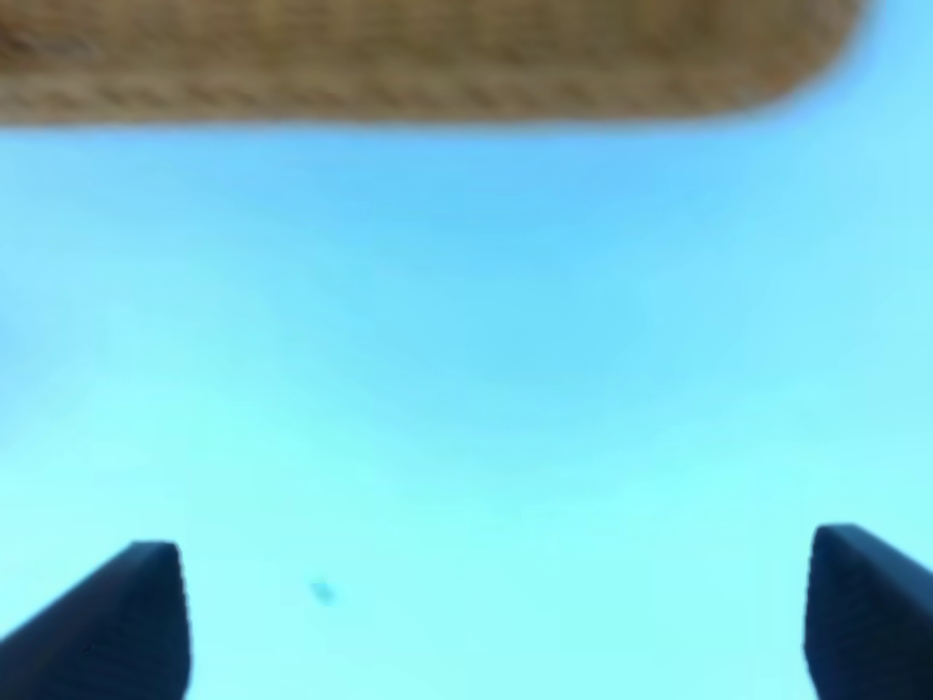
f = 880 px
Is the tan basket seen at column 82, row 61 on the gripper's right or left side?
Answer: Left.
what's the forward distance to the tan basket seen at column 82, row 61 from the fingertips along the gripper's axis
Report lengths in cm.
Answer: 18.4 centimeters.
